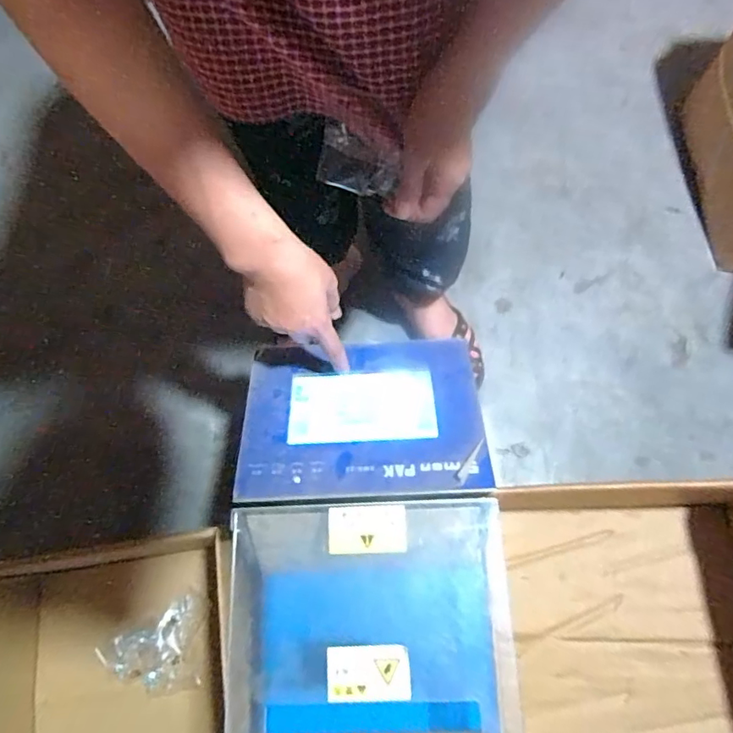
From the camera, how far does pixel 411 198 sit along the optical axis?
0.489 metres

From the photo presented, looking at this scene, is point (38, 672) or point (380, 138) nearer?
point (380, 138)

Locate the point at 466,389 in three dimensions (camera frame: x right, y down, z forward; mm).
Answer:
(109, 25, 550)

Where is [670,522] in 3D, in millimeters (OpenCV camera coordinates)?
(448, 230, 744)

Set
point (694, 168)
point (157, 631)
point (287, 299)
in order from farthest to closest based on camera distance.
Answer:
point (694, 168), point (157, 631), point (287, 299)

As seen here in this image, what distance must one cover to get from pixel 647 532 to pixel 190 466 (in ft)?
2.414

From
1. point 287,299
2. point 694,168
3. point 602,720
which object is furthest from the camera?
point 694,168

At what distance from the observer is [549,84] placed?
1.106 m

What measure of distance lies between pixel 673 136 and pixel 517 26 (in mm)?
877

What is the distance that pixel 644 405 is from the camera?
88.1 centimetres

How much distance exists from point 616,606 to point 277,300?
666 millimetres

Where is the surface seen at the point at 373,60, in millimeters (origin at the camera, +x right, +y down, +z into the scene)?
(6, -263, 435)

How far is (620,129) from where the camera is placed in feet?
3.552

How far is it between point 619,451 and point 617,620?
10.23 inches

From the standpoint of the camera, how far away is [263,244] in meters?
0.408

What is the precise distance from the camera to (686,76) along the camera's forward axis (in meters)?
1.065

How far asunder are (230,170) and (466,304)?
0.643 metres

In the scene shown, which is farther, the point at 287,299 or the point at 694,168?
the point at 694,168

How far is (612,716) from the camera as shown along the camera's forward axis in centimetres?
69.2

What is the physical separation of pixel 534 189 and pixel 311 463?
0.805 metres

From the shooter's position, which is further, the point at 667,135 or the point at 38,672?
the point at 667,135

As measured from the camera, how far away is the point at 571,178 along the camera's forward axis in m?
1.042

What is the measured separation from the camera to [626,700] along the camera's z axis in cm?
69.5
